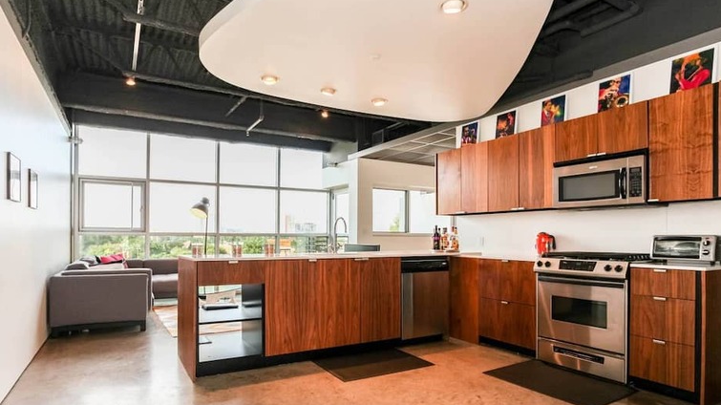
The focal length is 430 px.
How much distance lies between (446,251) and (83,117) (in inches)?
251

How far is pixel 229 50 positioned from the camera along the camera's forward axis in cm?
320

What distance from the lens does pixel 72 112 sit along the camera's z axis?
7.14m

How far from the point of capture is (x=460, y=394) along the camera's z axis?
10.3 feet

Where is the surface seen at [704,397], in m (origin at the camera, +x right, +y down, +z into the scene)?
(2.27, 1.29, 2.87)

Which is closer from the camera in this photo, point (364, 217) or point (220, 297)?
point (220, 297)

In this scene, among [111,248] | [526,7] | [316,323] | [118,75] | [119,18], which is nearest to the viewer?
[526,7]

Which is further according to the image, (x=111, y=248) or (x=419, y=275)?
(x=111, y=248)

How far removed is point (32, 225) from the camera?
401cm

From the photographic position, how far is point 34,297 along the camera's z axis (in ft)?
13.3

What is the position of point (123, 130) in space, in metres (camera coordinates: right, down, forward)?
(-4.23, -1.29, 7.70)

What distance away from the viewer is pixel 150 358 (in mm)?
4021

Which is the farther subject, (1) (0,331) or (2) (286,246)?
(2) (286,246)

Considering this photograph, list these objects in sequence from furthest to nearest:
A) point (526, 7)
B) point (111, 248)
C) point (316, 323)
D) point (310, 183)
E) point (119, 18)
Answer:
point (310, 183) > point (111, 248) > point (119, 18) > point (316, 323) > point (526, 7)

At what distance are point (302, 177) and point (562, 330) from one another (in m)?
7.46

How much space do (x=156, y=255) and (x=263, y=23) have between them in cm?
698

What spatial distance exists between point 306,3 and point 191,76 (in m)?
3.99

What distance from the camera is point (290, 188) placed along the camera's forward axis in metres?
10.1

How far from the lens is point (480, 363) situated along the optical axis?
391 cm

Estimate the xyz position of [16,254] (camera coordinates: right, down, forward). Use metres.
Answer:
(-2.69, 0.41, 3.36)

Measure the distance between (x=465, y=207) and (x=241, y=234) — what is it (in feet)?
19.2

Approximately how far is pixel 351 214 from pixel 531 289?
530 cm

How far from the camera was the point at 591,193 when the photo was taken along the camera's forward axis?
3794mm
